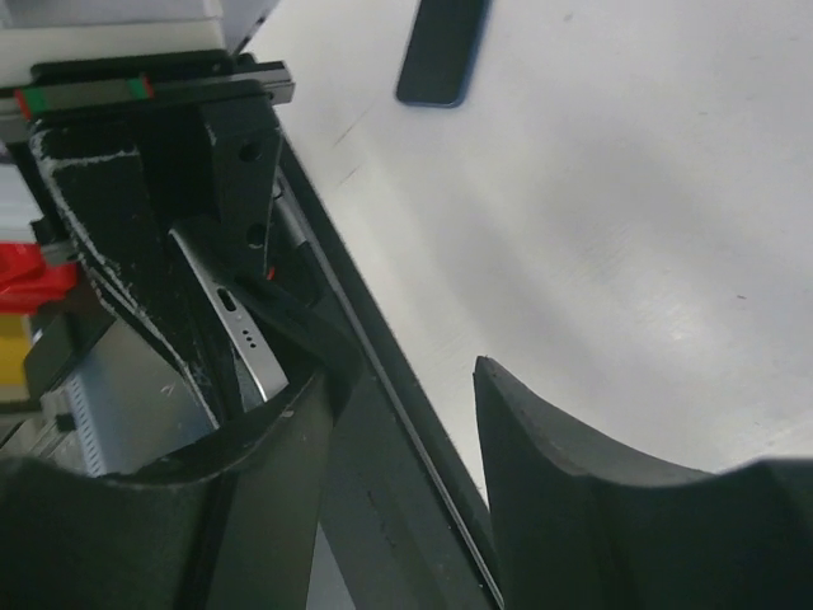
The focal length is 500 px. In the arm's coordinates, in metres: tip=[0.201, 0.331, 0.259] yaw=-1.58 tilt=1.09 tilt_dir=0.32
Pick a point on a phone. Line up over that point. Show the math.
Phone: pixel (447, 31)
Going straight down, the gripper lands at: (403, 370)
Offset right in the picture ≈ -0.102 m (as if seen from straight overhead; perspective puts the point's pixel right of the landing spot)
Offset up in the picture ≈ 0.290 m
Picture right, in the arm's axes = (cos(yaw), sin(yaw)) = (cos(-1.58), sin(-1.58)) = (-0.009, -1.000)
Picture up, in the arm's axes = (-sin(yaw), cos(yaw)) = (1.000, -0.009)
Move = offset right × picture right + offset up × picture up = -0.102 × (-0.009, -1.000) + 0.290 × (1.000, -0.009) = (0.291, 0.099) m
New position = tip + move = (0.201, 0.331) + (0.291, 0.099) = (0.492, 0.430) m
Length of the move = √(0.291² + 0.099²) = 0.307 m
Lined up before the move (within 0.02 m)? 0.307 ≥ 0.02, so no
